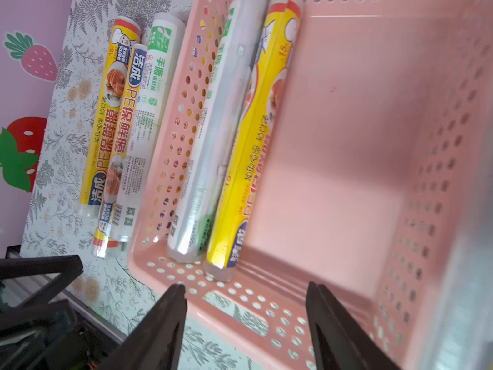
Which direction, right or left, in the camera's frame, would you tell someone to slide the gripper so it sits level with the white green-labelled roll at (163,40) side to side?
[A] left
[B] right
A
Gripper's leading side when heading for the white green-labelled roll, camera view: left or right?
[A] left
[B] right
A
